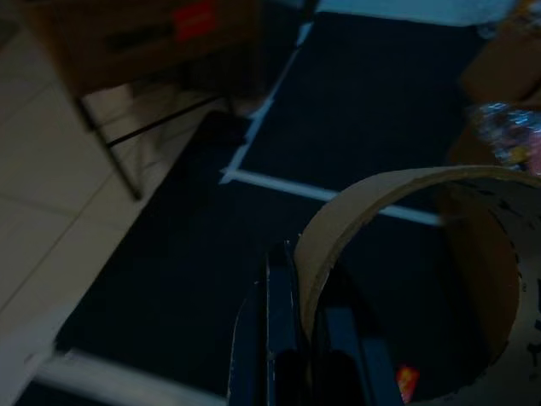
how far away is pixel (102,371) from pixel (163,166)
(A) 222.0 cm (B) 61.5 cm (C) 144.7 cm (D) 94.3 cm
(B) 61.5 cm
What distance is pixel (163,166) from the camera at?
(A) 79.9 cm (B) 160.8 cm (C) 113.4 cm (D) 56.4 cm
(C) 113.4 cm
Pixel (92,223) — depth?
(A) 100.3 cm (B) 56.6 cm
(A) 100.3 cm
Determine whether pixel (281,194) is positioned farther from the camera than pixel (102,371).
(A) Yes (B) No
(A) Yes
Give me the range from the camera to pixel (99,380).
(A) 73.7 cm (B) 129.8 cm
(A) 73.7 cm
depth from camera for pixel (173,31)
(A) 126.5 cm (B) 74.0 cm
(B) 74.0 cm
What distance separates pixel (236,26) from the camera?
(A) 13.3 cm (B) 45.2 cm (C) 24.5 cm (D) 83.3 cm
(D) 83.3 cm
